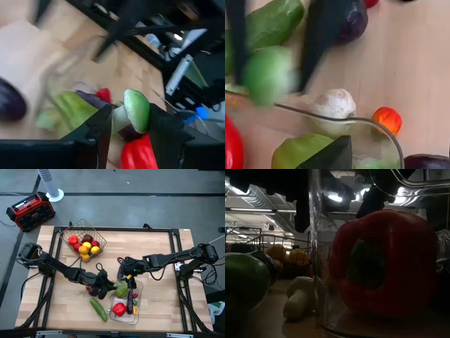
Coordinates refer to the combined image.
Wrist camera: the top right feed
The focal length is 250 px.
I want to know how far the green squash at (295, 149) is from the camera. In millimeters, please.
about 202 millimeters
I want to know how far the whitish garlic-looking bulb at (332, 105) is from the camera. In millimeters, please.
about 233 millimeters
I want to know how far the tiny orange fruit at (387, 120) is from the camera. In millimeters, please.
about 240 millimeters
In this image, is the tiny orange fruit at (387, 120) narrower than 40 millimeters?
yes
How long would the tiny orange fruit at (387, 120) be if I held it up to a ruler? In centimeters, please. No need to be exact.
about 3 centimeters
